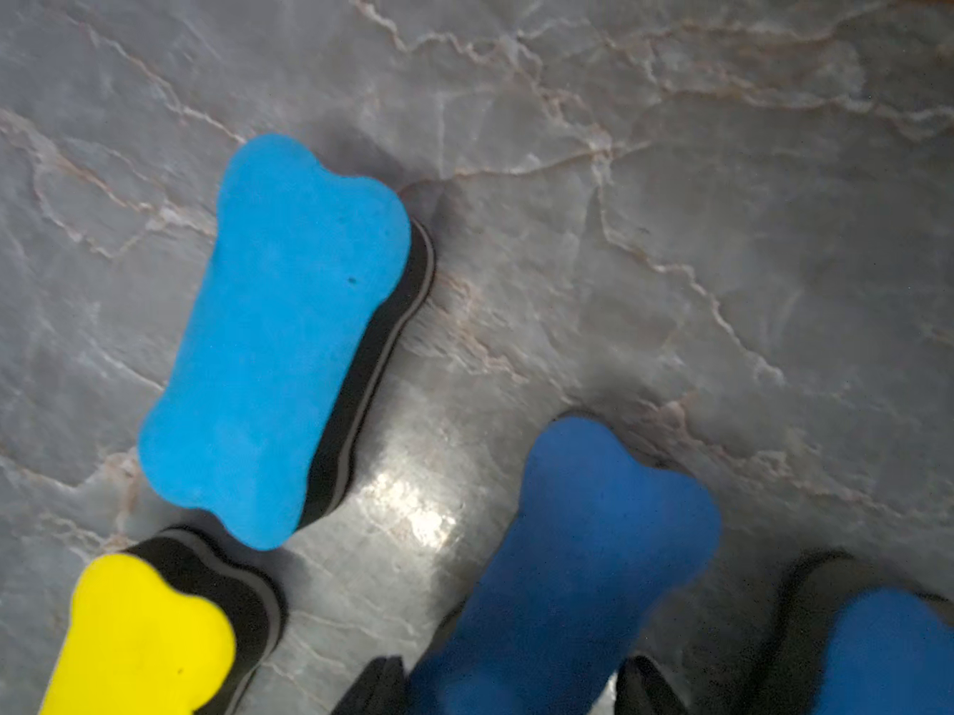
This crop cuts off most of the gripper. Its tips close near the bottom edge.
Up or down, in the image from the gripper's camera, to point the fingers at the blue eraser at (318, 270)? Up.
Estimate how far the blue eraser at (318, 270) sits to the left or right of the gripper tips. 3.6 cm left.
How far ahead along the tool axis is the blue eraser at (318, 270) from the TCP? 2.9 cm.
